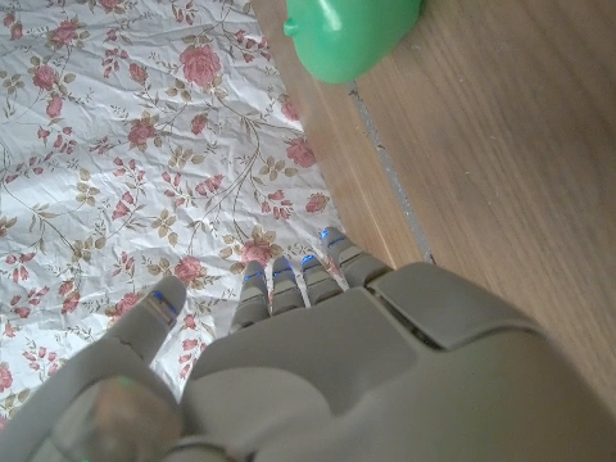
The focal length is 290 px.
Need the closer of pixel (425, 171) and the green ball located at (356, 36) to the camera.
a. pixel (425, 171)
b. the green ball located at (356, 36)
b. the green ball located at (356, 36)
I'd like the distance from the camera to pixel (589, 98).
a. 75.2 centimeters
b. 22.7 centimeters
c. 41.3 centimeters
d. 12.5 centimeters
d. 12.5 centimeters
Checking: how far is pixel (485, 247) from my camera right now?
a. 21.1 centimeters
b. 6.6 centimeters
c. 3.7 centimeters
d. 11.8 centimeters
a. 21.1 centimeters
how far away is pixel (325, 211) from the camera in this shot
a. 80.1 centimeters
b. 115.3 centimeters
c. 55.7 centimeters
c. 55.7 centimeters
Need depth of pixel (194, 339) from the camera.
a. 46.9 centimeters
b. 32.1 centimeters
a. 46.9 centimeters
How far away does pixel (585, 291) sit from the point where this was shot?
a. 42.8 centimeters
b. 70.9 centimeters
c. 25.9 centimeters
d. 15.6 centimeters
d. 15.6 centimeters
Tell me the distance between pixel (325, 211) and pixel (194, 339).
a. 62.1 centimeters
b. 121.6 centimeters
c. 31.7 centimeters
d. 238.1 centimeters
c. 31.7 centimeters
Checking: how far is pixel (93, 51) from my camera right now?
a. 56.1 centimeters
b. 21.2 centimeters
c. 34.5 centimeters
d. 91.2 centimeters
a. 56.1 centimeters
